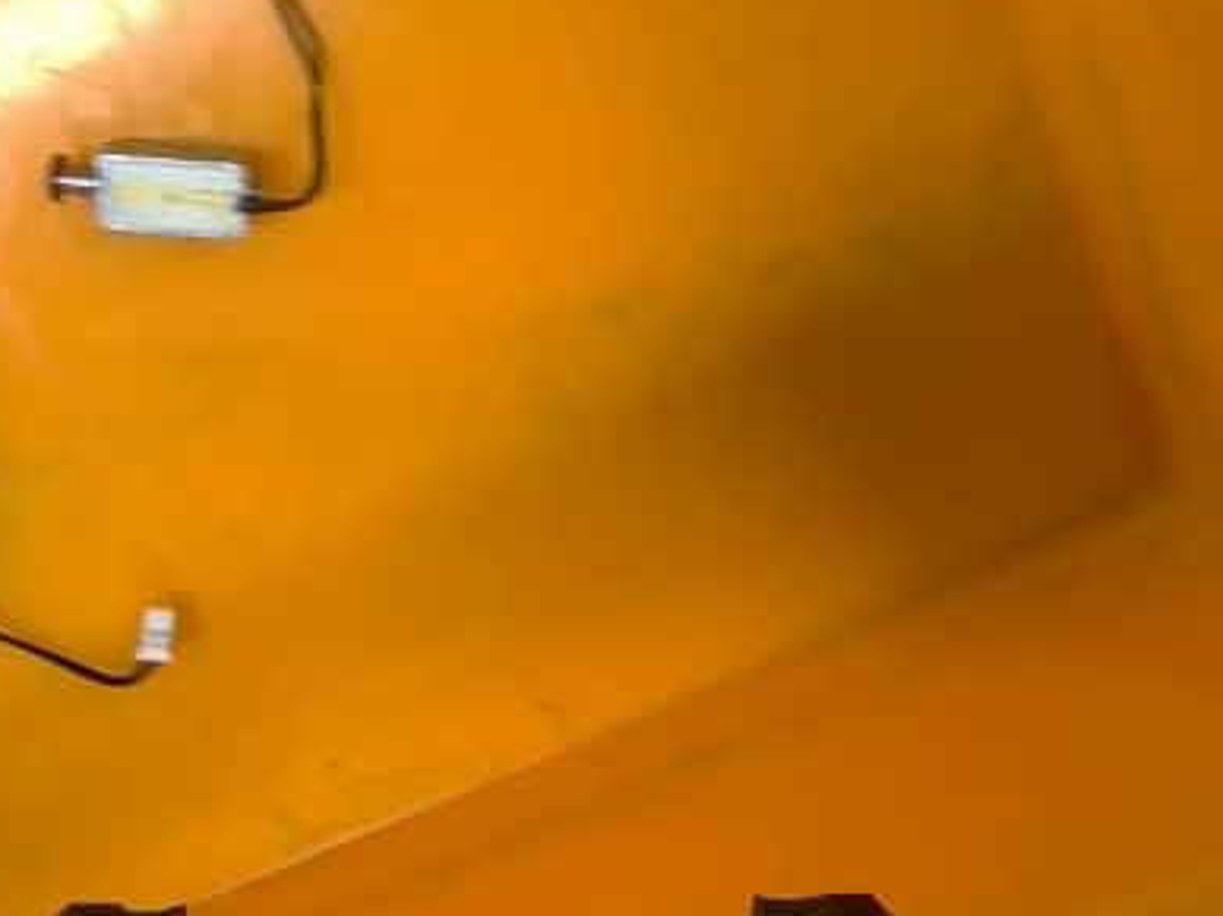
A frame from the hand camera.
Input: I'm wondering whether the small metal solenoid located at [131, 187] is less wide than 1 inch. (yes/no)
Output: yes
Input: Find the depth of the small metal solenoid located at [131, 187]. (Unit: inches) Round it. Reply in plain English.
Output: In this image, the depth of the small metal solenoid located at [131, 187] is roughly 7 inches.
